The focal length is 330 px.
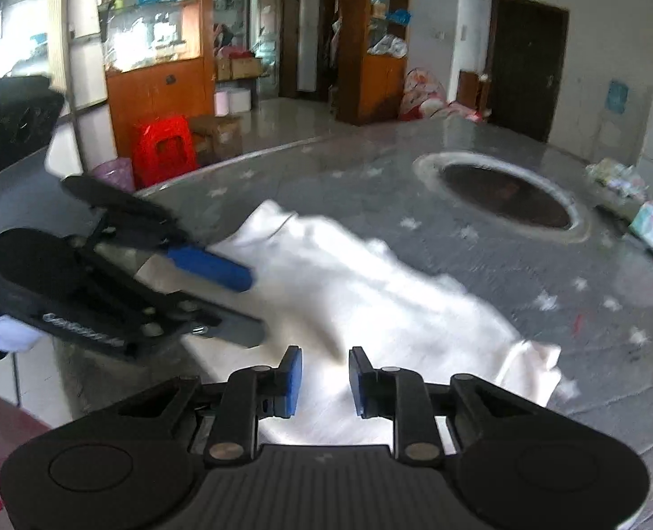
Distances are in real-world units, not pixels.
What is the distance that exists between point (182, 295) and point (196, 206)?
9.90 inches

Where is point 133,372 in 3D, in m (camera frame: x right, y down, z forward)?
(-0.127, 0.070, 0.184)

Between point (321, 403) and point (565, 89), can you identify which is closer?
point (321, 403)

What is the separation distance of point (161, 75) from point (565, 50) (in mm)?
4271

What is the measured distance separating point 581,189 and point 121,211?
2.536 ft

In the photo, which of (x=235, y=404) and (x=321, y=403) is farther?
(x=321, y=403)

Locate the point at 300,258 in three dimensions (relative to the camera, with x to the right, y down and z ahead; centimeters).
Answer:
(-2.0, -0.5, 25.6)

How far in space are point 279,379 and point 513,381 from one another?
14.4 centimetres

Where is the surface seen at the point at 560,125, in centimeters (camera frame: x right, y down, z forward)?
(289.0, -174.8, 311.1)

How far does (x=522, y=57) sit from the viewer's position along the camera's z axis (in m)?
3.05

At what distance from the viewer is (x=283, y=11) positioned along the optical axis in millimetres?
3822

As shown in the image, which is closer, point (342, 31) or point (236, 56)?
point (342, 31)

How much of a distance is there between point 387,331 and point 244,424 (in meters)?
0.15

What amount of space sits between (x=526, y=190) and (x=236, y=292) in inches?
19.95

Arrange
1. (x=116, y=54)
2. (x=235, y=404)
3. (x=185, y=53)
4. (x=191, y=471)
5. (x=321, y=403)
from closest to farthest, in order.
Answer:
(x=191, y=471), (x=235, y=404), (x=321, y=403), (x=116, y=54), (x=185, y=53)

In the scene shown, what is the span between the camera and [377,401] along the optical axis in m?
0.09

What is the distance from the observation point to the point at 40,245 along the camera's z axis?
109 millimetres

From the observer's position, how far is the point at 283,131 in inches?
119.11

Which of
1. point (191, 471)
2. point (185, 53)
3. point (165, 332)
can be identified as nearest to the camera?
point (191, 471)

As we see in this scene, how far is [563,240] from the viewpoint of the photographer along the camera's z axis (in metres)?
0.35

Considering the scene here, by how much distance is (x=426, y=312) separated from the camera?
21.4 centimetres

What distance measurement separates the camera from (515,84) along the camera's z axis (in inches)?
129.96

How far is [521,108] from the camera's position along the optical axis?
3.40m
